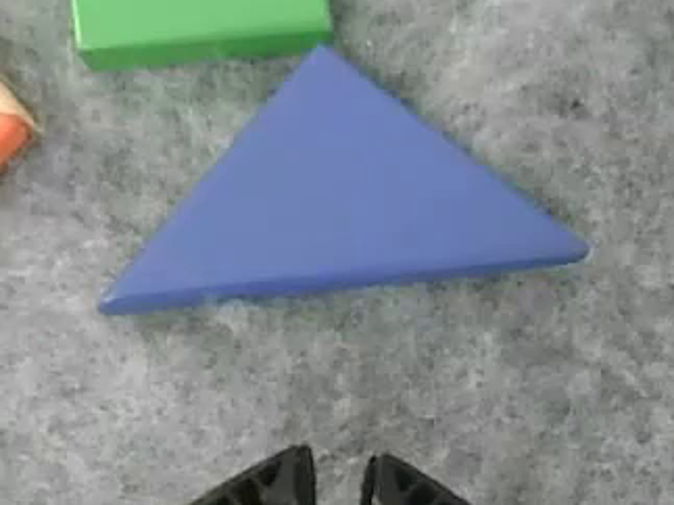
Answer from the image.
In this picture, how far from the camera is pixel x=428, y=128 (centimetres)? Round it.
13 centimetres.
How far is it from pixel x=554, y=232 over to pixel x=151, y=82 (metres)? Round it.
0.06 metres or so.
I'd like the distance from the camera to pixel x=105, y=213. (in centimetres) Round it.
14 centimetres.
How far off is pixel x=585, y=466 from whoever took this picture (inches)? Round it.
Approximately 5 inches.
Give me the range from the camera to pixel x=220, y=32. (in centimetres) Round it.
About 14 centimetres.
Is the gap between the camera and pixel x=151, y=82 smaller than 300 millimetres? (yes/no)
yes
